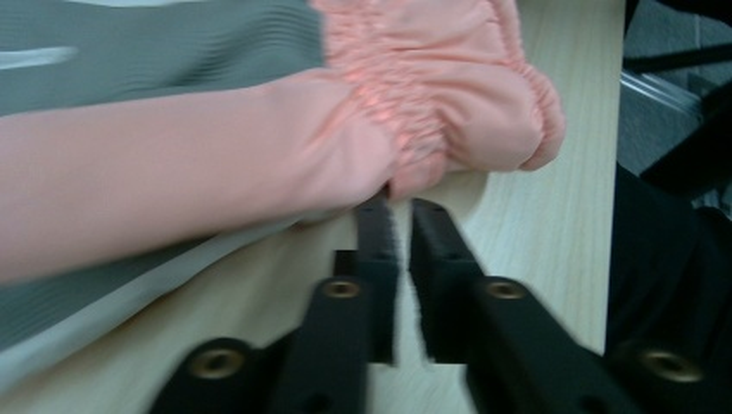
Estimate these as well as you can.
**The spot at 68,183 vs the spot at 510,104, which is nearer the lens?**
The spot at 68,183

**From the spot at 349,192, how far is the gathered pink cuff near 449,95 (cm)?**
5.3 cm

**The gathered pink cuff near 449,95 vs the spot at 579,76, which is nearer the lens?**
The gathered pink cuff near 449,95

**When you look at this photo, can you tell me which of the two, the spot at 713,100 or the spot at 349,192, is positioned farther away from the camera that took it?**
The spot at 713,100

